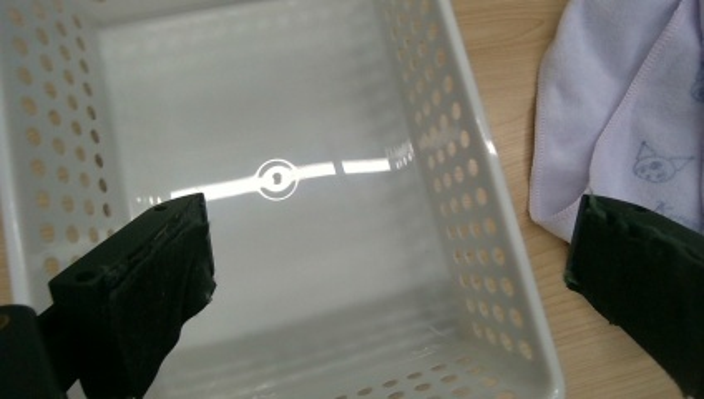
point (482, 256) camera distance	0.191 m.
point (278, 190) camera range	0.236 m.
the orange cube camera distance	No orange cube in view.
